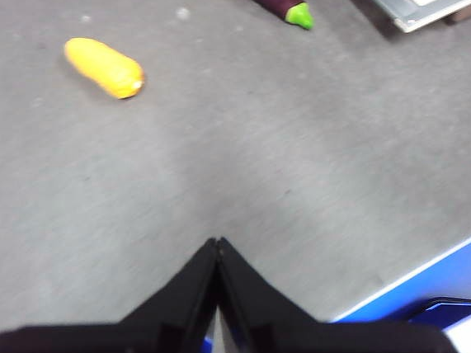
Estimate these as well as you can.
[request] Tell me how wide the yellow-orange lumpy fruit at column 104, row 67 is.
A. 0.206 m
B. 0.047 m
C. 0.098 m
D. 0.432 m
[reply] B
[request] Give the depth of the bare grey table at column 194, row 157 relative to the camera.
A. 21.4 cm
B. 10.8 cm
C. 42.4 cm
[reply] C
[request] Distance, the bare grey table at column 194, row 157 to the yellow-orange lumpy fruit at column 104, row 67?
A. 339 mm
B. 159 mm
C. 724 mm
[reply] B
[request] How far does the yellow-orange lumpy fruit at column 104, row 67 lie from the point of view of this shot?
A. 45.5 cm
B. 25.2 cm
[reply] A
